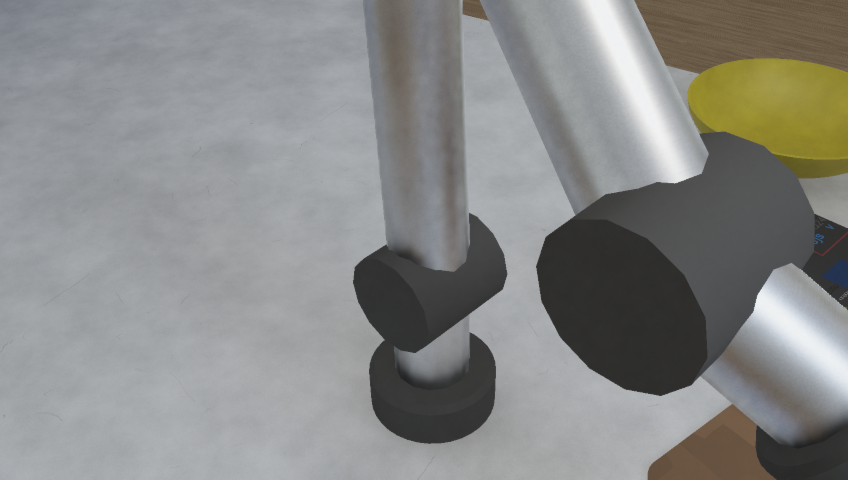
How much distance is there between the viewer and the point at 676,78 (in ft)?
3.163

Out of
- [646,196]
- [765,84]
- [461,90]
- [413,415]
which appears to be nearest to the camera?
[646,196]

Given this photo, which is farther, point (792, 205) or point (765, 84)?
point (765, 84)

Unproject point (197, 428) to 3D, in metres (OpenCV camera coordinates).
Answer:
(-0.150, 0.125, 0.590)

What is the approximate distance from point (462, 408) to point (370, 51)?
23.5 centimetres

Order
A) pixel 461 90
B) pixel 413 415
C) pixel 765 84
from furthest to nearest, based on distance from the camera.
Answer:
pixel 765 84, pixel 413 415, pixel 461 90

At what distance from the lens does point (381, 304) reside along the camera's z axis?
527 mm

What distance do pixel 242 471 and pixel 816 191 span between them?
549 millimetres

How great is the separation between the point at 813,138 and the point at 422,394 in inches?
20.14

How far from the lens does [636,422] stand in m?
0.586

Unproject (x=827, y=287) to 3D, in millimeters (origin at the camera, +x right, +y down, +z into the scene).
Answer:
(300, 35, 664)

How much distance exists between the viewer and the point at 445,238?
1.630 feet

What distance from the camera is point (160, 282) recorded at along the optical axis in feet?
2.331

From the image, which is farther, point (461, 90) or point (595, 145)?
point (461, 90)

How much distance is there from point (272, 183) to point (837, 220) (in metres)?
0.495

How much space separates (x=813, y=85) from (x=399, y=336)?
1.878 feet

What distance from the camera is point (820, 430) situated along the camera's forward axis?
0.285m

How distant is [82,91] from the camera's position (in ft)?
3.186

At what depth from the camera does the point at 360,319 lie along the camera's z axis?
67.1 centimetres

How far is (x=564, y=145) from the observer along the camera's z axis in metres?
0.297

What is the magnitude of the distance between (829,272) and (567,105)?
47.0 centimetres

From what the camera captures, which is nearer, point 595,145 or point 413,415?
point 595,145

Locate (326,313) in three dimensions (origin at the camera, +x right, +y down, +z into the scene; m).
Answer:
(-0.074, 0.056, 0.677)
